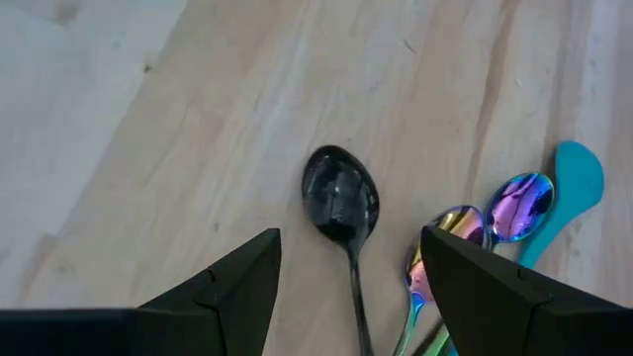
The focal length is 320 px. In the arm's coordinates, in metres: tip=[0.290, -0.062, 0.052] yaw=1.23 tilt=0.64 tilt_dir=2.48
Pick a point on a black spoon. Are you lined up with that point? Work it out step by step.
Black spoon: at (340, 198)
Spot straight below the gripper: (312, 247)
Error right in the image ≈ 0.011 m
Error up in the image ≈ 0.023 m
Image right, in the arm's axes = (cos(yaw), sin(yaw)) = (cos(1.23), sin(1.23)) = (0.334, 0.942)
Image up, in the arm's axes = (-sin(yaw), cos(yaw)) = (-0.942, 0.334)
Move = error right * image right + error up * image up = 0.011 * (0.334, 0.942) + 0.023 * (-0.942, 0.334) = (-0.018, 0.018) m
New position = tip + move = (0.290, -0.062) + (-0.018, 0.018) = (0.272, -0.044) m
Distance to move = sqrt((-0.018)^2 + 0.018^2) = 0.025 m
Lined up (within 0.02 m)? 0.025 >= 0.02, so no
